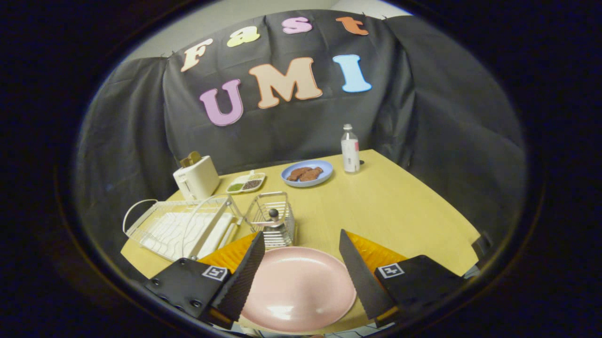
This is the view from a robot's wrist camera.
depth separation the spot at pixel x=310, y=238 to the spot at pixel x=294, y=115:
43 centimetres
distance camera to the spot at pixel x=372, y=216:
34 centimetres
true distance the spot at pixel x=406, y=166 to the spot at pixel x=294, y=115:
79 centimetres
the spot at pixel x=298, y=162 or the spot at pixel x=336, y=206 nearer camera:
the spot at pixel x=336, y=206
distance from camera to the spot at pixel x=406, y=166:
85 centimetres
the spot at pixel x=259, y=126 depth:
79 centimetres
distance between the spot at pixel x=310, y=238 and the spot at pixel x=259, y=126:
71 centimetres
